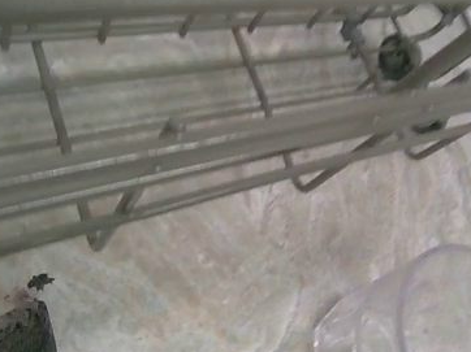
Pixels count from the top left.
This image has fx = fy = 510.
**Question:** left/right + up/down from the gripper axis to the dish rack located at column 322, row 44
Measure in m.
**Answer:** right 0.019 m / down 0.031 m

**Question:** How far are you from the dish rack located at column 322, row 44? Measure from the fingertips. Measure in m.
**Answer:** about 0.305 m

